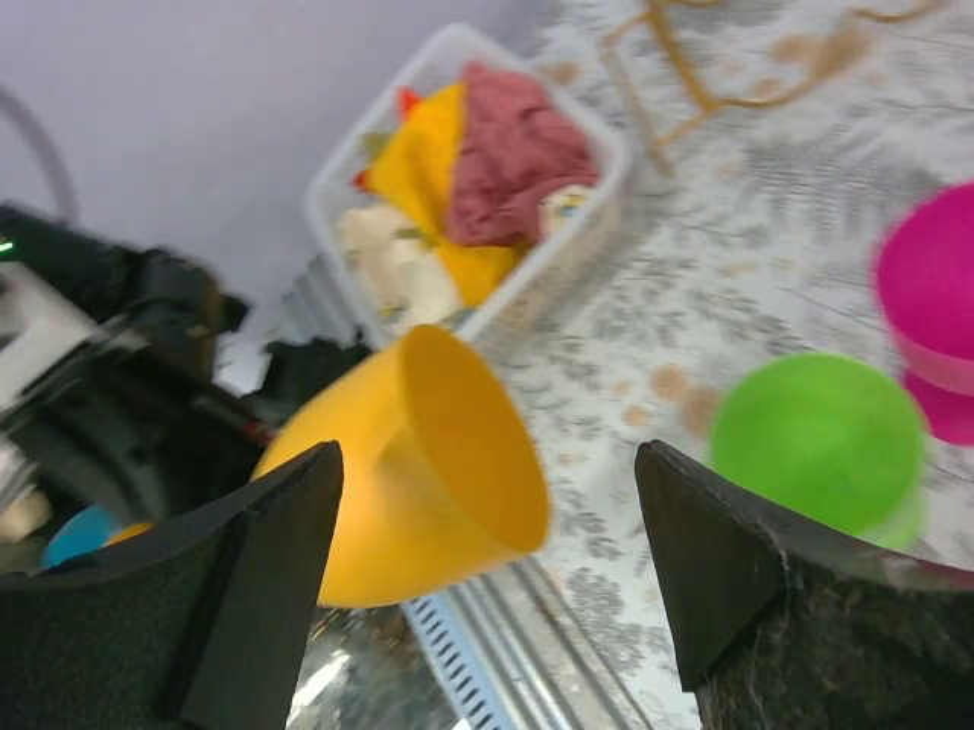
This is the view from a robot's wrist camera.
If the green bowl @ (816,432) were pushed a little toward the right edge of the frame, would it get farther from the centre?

yes

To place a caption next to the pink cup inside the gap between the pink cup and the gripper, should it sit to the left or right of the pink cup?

left

